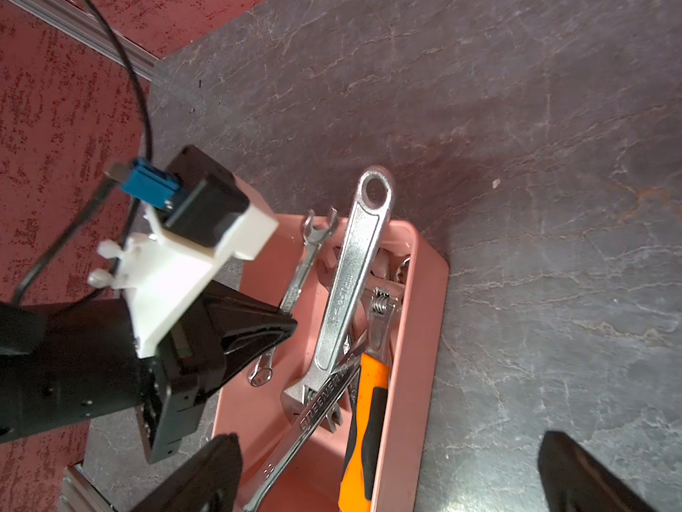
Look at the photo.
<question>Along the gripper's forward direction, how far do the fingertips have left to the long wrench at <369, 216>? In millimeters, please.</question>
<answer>134 mm</answer>
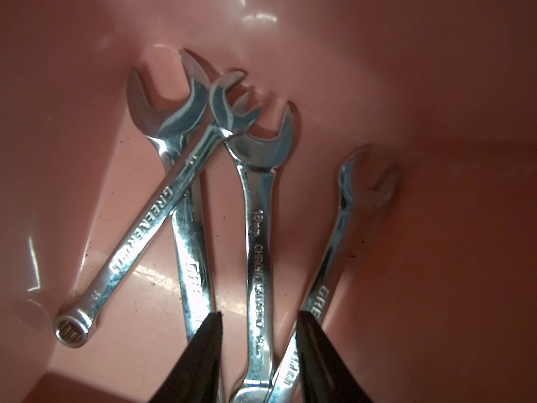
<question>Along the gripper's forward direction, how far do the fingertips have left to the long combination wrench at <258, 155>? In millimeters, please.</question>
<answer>41 mm</answer>
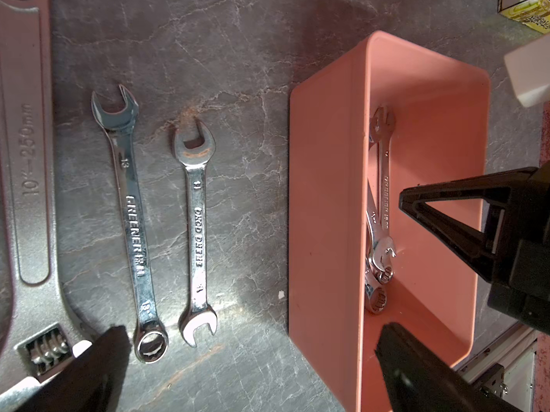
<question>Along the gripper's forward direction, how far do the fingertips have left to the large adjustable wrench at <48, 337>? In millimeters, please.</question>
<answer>32 mm</answer>
